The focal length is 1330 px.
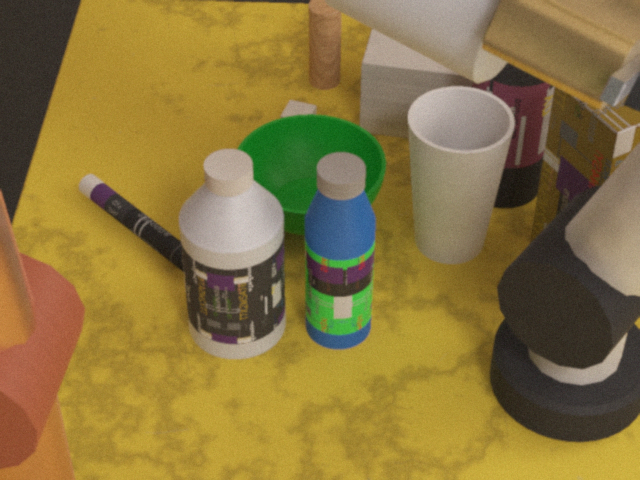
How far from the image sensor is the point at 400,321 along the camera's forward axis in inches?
36.20

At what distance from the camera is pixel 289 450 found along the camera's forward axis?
2.754ft

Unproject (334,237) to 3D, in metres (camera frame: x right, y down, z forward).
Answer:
(0.009, -0.002, 0.830)

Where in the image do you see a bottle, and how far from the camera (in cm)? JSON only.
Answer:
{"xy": [233, 260], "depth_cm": 82.9}

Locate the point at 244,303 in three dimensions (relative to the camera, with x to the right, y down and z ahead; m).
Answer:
(-0.049, 0.041, 0.858)

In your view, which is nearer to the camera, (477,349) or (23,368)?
(23,368)

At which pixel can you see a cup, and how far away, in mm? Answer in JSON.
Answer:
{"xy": [456, 176], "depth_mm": 891}

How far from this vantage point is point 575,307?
768mm

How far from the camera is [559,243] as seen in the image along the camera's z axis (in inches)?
30.61

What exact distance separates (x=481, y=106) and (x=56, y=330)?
0.403 metres

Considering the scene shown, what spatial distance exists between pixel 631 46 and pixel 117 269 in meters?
0.563

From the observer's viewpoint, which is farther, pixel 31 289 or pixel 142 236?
pixel 142 236

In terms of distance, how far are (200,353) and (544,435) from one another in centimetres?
23.5

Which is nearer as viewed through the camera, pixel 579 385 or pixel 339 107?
pixel 579 385

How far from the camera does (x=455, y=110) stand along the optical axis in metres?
0.934

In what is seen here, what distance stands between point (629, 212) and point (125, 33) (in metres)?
0.583

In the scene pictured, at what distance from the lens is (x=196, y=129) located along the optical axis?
1.070m

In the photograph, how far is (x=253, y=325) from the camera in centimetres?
87.5

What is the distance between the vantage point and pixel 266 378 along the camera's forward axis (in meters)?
0.882
